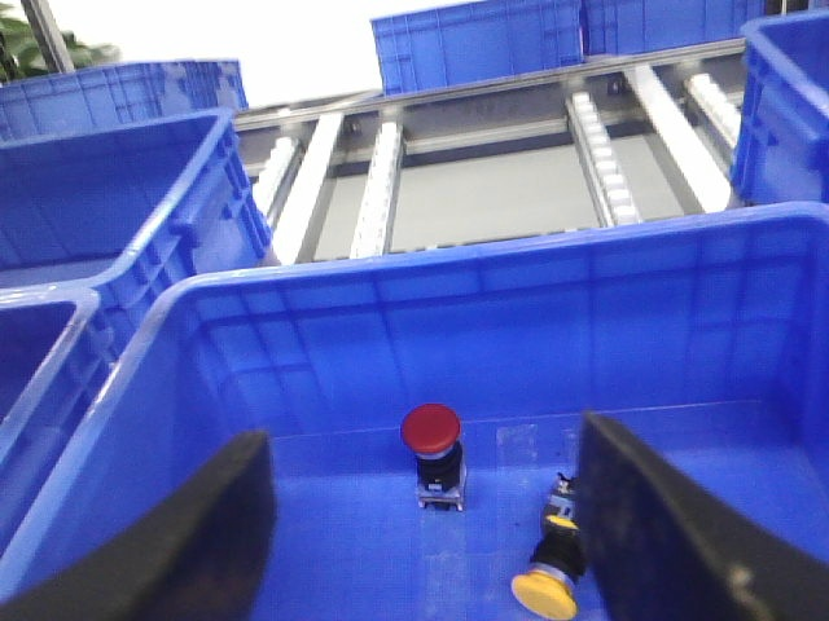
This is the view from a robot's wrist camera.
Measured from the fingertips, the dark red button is 0.289 meters away.
